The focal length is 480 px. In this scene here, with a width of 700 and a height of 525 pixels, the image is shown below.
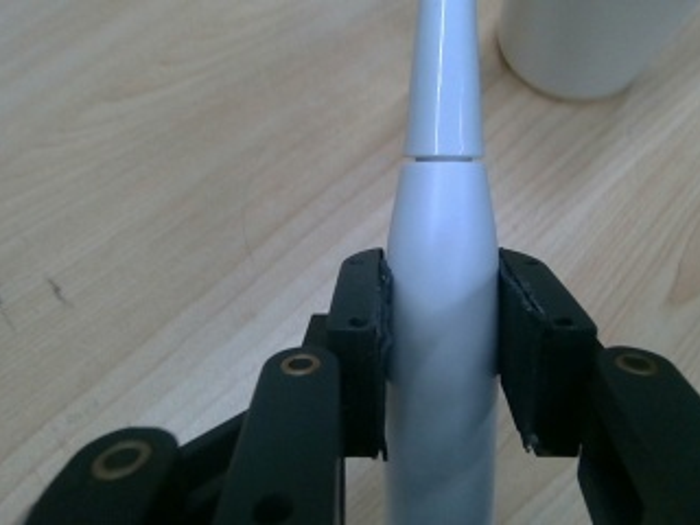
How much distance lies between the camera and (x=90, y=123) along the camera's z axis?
0.22 meters

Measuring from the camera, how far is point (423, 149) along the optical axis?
0.09 metres

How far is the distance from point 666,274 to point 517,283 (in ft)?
0.45

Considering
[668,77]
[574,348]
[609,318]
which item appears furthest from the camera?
[668,77]

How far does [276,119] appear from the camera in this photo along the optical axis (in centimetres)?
21.7

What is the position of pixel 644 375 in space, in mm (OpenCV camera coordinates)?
(43, 16, 65)

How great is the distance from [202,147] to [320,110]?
0.06m

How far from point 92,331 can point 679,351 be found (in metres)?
0.23

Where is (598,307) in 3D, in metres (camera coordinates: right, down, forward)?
(0.100, 0.018, 0.182)

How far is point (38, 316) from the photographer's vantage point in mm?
201

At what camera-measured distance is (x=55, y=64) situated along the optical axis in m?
0.23

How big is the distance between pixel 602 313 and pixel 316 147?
0.457 ft

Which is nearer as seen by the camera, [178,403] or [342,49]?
[178,403]

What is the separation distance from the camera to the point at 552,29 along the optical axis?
0.581 ft

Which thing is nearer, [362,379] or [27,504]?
[362,379]

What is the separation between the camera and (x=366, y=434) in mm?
79

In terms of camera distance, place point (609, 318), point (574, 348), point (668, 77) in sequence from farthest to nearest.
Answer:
point (668, 77) → point (609, 318) → point (574, 348)

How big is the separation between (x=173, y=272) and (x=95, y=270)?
33 mm

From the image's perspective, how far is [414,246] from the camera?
9.3cm

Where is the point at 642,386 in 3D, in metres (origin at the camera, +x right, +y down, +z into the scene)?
(0.041, 0.017, 0.063)

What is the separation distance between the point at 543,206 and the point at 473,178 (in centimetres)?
11.9

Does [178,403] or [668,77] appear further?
[668,77]

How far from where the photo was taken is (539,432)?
77 millimetres
